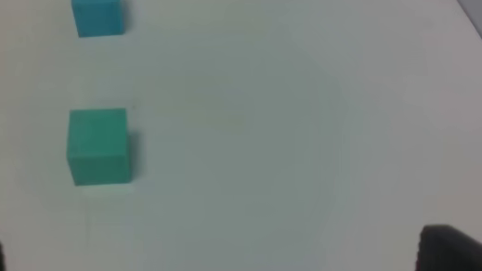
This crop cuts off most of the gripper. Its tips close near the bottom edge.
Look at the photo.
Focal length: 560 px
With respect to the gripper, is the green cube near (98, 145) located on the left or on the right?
Left.

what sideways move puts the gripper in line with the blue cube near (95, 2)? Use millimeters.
67 mm to the left.

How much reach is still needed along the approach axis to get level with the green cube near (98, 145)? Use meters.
0.250 m.

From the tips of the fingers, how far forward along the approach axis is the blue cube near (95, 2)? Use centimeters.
37.7 cm.

